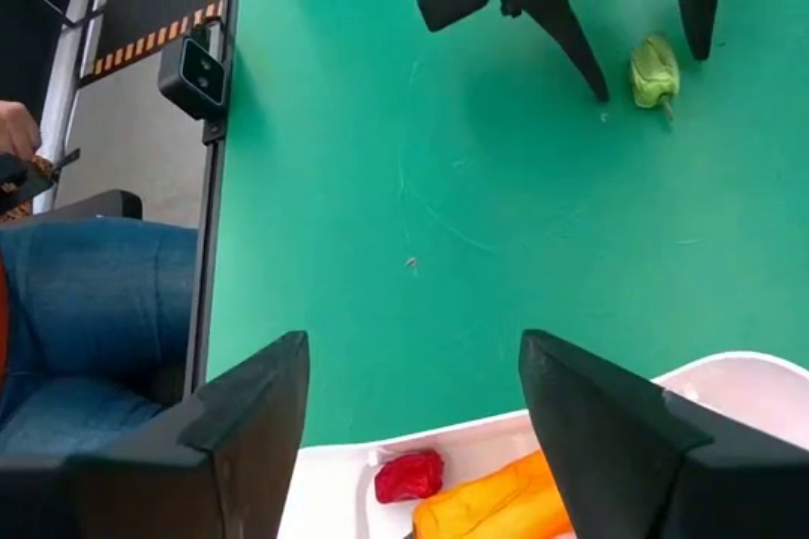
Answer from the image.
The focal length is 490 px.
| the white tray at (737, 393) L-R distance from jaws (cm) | 11 to the right |
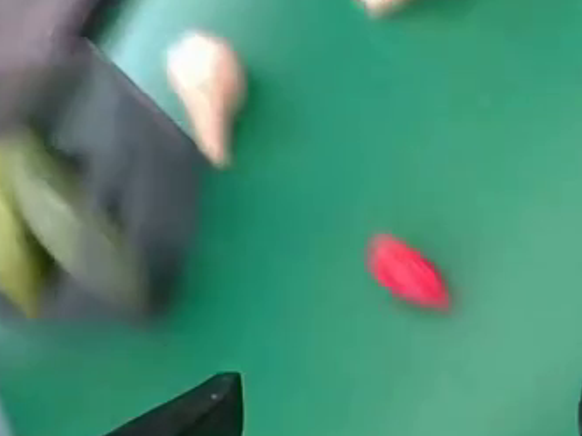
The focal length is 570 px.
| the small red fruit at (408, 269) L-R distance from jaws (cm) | 2 to the right |
